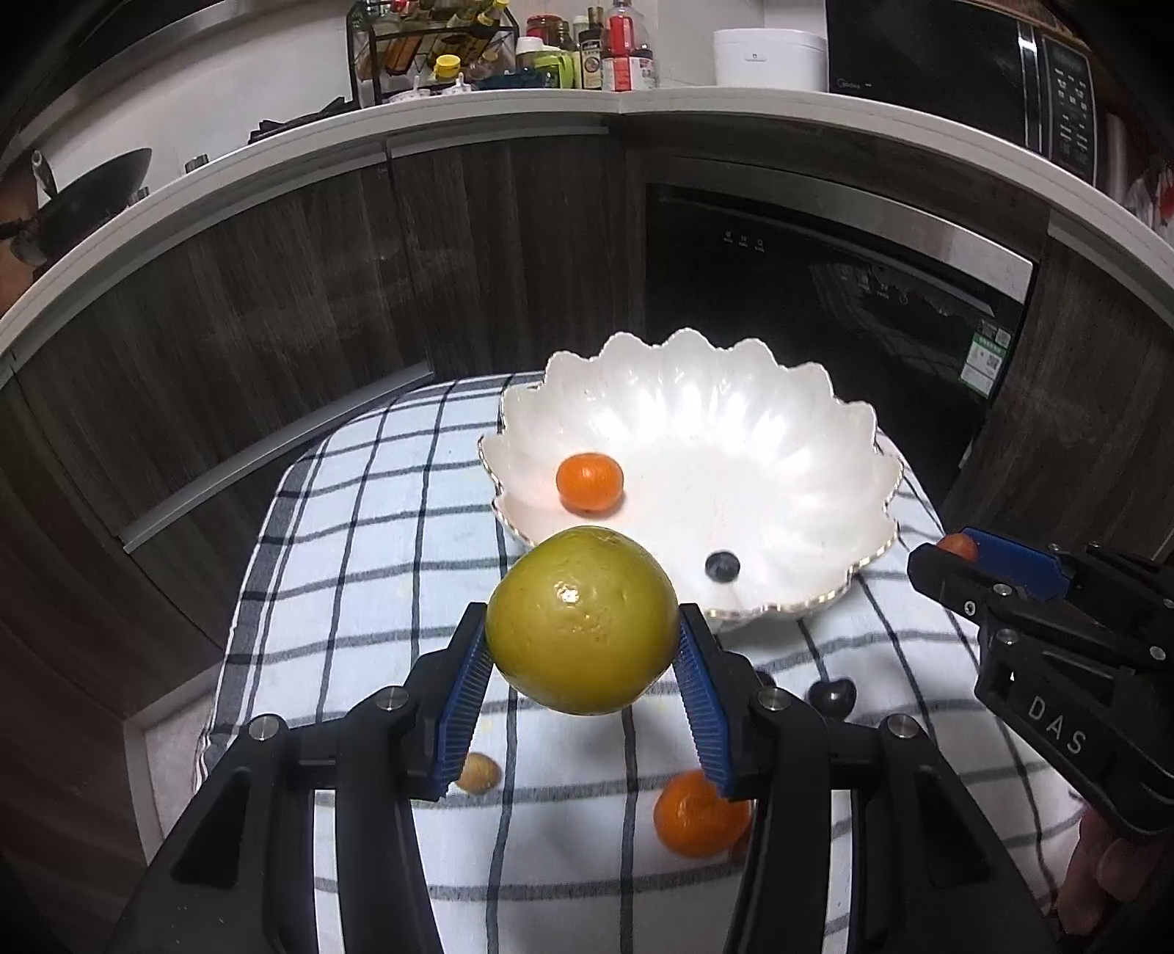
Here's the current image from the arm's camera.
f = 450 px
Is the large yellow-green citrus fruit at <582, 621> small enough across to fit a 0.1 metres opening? yes
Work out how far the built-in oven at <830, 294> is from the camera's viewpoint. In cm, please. The built-in oven at <830, 294> sits about 47.6 centimetres away.
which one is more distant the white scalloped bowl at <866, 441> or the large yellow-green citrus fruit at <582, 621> That would be the white scalloped bowl.
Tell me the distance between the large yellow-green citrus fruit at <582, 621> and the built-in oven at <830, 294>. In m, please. That's roughly 0.579 metres.
